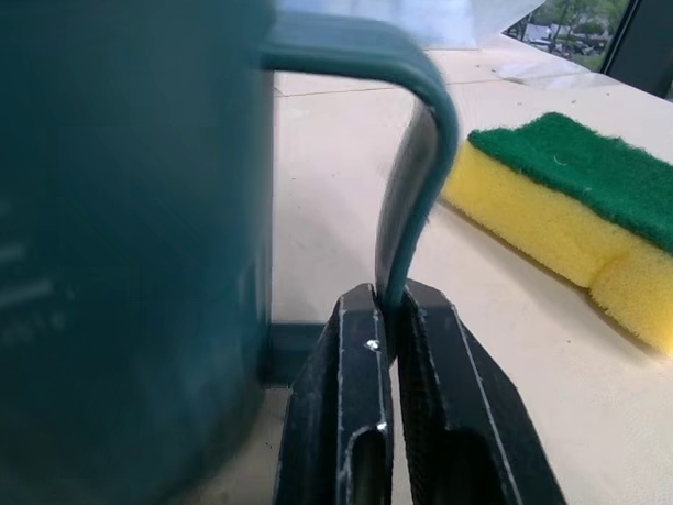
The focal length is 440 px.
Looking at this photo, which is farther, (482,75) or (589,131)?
(482,75)

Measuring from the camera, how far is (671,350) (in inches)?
5.58

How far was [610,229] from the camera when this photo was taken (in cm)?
15.0

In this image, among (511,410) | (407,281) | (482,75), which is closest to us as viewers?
(511,410)

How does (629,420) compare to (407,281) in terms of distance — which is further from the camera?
(629,420)

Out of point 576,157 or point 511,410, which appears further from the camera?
point 576,157

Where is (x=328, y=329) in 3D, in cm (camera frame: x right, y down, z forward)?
(-0.1, 1.3, 7.4)

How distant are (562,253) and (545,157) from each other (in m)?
0.041

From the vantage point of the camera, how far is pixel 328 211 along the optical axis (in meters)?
0.187

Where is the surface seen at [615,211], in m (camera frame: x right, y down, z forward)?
(0.096, -0.014, 0.148)

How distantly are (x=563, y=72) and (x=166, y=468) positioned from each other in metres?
0.469

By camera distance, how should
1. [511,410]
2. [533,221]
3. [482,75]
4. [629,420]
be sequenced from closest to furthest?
[511,410], [629,420], [533,221], [482,75]

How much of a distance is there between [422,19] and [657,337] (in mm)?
330

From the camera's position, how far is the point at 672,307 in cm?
13.7

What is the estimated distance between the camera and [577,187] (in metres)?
0.157

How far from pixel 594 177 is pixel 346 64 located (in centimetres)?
14.8

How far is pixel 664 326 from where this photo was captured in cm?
13.9

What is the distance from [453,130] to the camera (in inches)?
2.46

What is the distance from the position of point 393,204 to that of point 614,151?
0.162 meters

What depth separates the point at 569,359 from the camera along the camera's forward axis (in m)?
0.141

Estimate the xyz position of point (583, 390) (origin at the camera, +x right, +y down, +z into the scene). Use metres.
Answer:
(0.075, 0.042, 0.131)

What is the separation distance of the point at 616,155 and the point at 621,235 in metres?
0.059

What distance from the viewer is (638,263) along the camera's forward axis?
144mm
